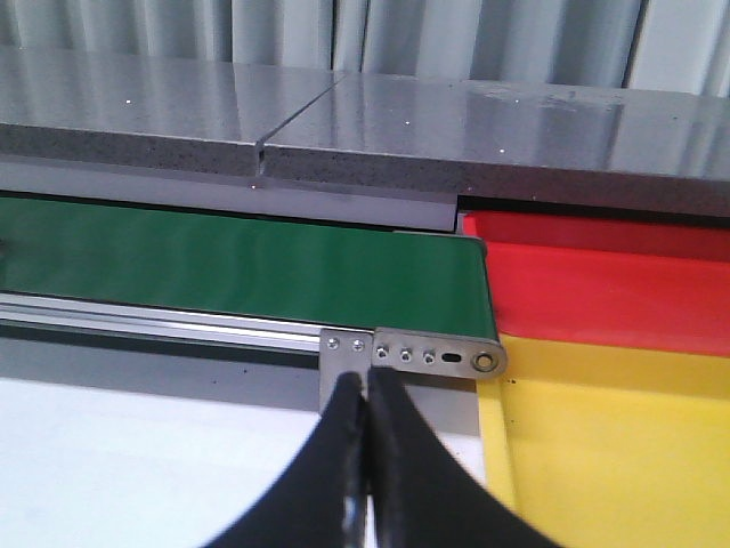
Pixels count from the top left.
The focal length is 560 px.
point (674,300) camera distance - 52.4 cm
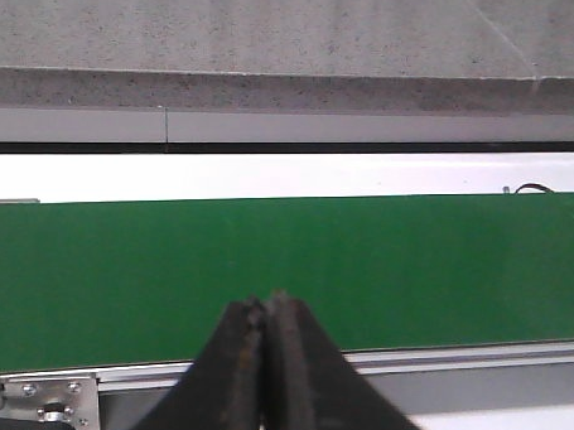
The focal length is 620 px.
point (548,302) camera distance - 42.2 cm
